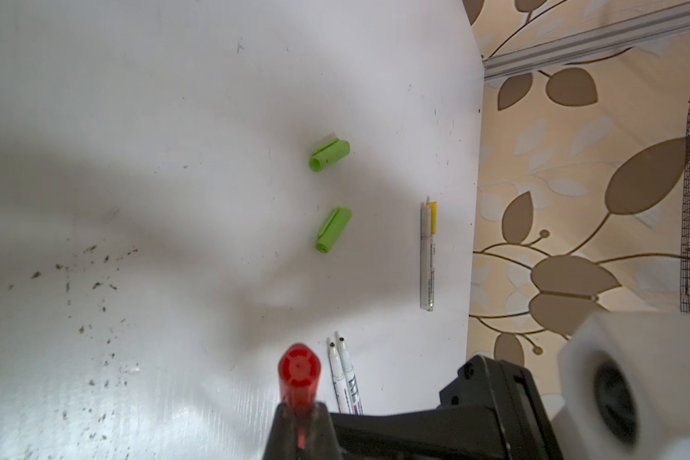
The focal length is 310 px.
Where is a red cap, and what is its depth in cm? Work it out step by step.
Pixel: (298, 366)
Edges: (279, 378), (318, 378)
Span in pixels = 318 − 279 = 39 px
Physical span ≈ 1.2 cm
Depth = focal length × physical span ÷ span in pixels = 310 × 1.2 ÷ 39 = 9.5 cm
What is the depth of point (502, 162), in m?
0.694
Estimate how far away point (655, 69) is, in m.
0.559
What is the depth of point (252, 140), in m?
0.176
